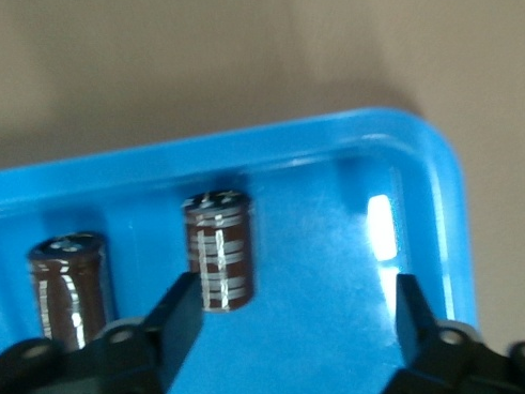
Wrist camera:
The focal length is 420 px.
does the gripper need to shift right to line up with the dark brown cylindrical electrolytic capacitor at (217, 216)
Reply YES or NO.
NO
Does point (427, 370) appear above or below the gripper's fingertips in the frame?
below
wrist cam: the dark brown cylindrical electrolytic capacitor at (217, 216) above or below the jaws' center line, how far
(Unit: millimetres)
up: 35 mm
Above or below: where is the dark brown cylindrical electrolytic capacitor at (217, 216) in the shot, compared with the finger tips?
above
